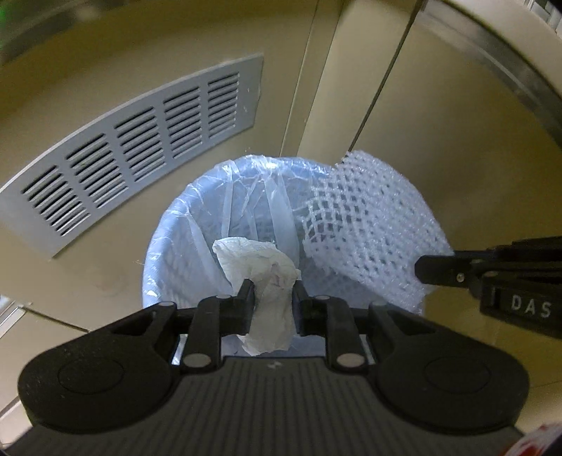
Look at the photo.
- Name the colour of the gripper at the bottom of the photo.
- The gripper is black.
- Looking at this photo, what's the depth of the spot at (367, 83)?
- 0.235 metres or so.
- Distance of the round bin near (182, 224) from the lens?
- Roughly 0.217 metres from the viewpoint.
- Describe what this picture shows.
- A black gripper is held over a round bin with a pale bluish liner, with crumpled white tissue-like pieces in view, next to beige panels and a slotted grey vent.
